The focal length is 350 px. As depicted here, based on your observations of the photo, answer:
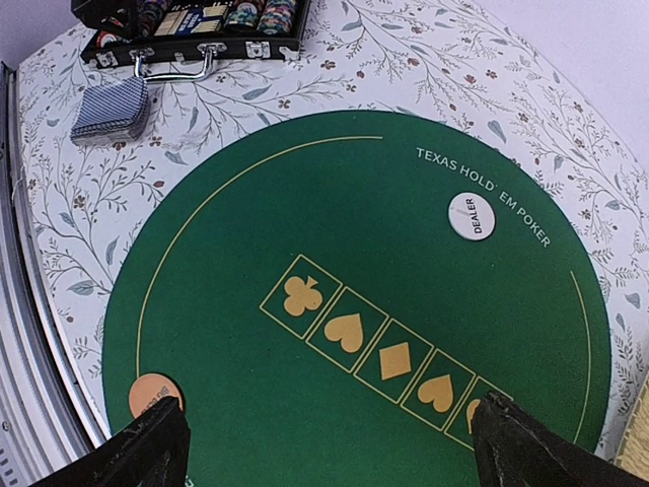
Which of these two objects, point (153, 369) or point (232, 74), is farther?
point (232, 74)

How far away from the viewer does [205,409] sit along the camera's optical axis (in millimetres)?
235

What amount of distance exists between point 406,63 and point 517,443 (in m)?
0.405

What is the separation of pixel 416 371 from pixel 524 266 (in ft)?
0.471

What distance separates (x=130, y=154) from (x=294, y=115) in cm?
17.7

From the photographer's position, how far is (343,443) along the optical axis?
0.761 feet

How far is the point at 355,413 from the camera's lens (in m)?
0.240

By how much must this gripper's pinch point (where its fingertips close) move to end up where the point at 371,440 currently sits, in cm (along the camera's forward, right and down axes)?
(14.0, 3.3, 10.0)

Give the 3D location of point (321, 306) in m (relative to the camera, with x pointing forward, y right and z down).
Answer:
(0.268, -0.003, 0.051)

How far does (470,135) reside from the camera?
0.337 metres

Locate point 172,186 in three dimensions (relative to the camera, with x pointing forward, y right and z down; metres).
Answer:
(0.301, -0.145, -0.052)

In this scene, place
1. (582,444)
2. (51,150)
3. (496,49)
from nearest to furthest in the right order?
(582,444) → (51,150) → (496,49)

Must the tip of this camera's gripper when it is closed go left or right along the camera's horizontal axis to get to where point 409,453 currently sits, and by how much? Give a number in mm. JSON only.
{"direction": "right", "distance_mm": 63}

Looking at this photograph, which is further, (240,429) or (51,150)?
(51,150)

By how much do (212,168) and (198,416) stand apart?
0.217 metres

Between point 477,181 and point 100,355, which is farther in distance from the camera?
point 477,181

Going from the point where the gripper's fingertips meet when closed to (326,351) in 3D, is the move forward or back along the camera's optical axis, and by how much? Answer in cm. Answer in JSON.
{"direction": "forward", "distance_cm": 16.3}

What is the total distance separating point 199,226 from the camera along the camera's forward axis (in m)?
0.287

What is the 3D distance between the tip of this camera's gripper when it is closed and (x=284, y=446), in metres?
0.174

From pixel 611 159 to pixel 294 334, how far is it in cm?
45.7

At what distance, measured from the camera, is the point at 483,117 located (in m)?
0.348

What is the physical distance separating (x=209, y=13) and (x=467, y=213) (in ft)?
1.272

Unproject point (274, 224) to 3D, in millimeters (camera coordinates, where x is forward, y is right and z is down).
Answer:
(290, -44, -14)

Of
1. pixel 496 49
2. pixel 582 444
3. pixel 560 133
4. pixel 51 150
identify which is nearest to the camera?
pixel 582 444

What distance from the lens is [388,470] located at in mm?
225

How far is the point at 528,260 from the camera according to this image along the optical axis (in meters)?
0.288

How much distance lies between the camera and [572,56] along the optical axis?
14.27 inches
